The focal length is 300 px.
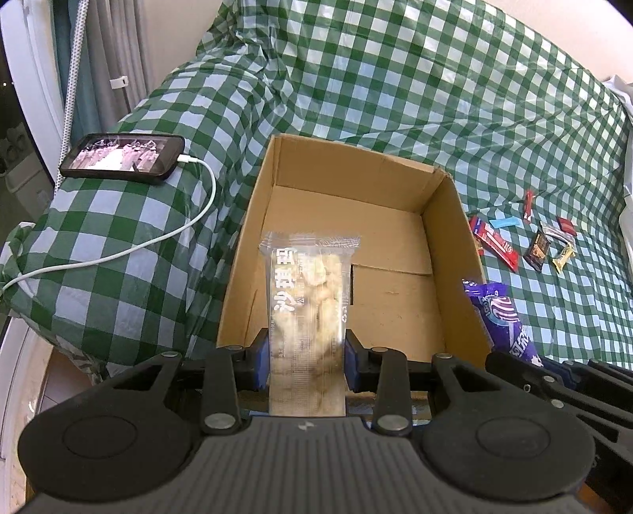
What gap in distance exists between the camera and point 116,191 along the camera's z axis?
253 millimetres

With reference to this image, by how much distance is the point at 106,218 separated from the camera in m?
0.24

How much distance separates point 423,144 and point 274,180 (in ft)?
1.11

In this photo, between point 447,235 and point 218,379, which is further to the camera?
point 447,235

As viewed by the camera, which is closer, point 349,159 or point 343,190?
point 349,159

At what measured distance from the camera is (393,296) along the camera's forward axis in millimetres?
385

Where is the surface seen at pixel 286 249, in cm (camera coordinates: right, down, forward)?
(-1.0, -0.7, 14.1)

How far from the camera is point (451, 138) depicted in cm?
54.5

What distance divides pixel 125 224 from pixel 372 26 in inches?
23.50

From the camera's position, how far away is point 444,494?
3.5cm

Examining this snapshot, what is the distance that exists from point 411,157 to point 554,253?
1.395 feet

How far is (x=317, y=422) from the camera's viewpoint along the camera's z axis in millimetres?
60

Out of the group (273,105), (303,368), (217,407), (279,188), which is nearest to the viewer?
(217,407)

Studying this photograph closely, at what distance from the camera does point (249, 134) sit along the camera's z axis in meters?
0.49

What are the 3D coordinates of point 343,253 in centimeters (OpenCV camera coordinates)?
(1.8, -0.5, 14.5)

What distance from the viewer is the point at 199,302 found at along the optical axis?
0.35 metres

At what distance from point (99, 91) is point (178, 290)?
2.121 feet

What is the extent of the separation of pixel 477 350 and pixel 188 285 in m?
0.34

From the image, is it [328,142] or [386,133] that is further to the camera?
[386,133]

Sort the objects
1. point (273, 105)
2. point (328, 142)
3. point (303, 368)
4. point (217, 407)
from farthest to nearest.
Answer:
point (273, 105) → point (328, 142) → point (303, 368) → point (217, 407)

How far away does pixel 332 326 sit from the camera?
135mm

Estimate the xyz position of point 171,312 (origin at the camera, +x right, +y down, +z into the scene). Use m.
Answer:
(-0.148, 0.052, 0.290)

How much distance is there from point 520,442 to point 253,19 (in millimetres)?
726
